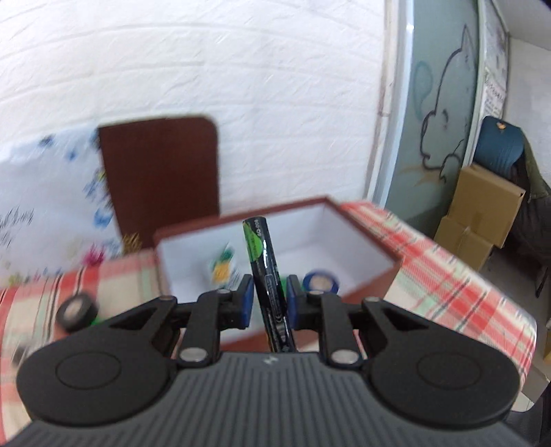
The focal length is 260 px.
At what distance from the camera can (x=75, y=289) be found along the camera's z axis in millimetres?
315

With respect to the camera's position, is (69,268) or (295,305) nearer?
(295,305)

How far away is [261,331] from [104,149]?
0.34 metres

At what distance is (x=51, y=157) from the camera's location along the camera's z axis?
275 millimetres

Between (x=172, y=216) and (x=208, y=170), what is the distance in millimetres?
102

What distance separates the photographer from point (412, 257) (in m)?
0.44

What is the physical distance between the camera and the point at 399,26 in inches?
18.92

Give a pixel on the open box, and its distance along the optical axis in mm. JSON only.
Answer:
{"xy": [365, 285], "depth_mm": 255}

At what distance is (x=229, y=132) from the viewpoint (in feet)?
1.45

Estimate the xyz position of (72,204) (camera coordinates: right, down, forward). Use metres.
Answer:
(-0.313, -0.028, 0.323)

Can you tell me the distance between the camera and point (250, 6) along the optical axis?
33.5 cm

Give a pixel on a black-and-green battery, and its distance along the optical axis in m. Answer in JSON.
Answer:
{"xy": [267, 275], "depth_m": 0.132}

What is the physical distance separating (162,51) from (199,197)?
0.867ft

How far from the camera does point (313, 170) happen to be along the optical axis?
0.59m

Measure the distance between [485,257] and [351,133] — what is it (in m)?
0.93

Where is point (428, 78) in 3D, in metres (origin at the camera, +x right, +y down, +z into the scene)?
(0.537, -0.480, 0.636)

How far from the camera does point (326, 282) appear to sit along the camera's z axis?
0.36 m

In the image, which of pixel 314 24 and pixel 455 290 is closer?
pixel 455 290

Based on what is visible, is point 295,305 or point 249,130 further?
point 249,130
